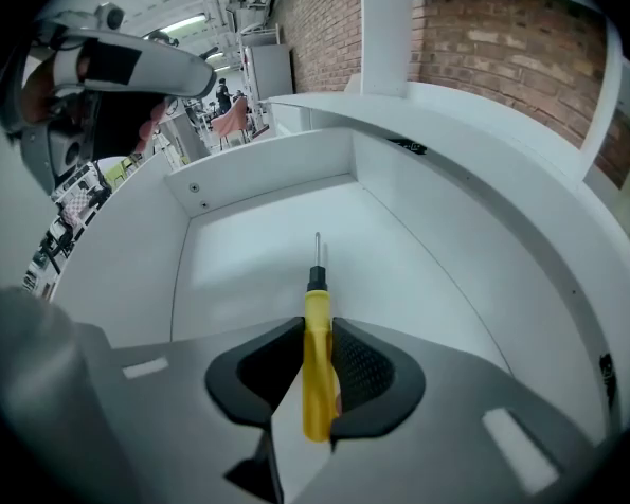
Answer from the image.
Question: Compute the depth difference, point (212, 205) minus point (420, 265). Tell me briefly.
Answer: Point (212, 205) is farther from the camera than point (420, 265) by 0.073 m.

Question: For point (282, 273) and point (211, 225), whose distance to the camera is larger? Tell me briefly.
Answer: For point (282, 273) versus point (211, 225), the deeper object is point (211, 225).

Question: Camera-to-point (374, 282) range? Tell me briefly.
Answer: Point (374, 282) has a depth from the camera of 0.145 m.

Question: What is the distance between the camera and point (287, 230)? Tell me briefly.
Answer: Along the camera's viewing axis, point (287, 230) is 0.191 m out.

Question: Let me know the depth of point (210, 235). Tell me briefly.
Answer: The distance from the camera to point (210, 235) is 0.197 m.

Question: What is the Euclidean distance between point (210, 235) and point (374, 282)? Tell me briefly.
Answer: The Euclidean distance from point (210, 235) to point (374, 282) measures 0.211 m.

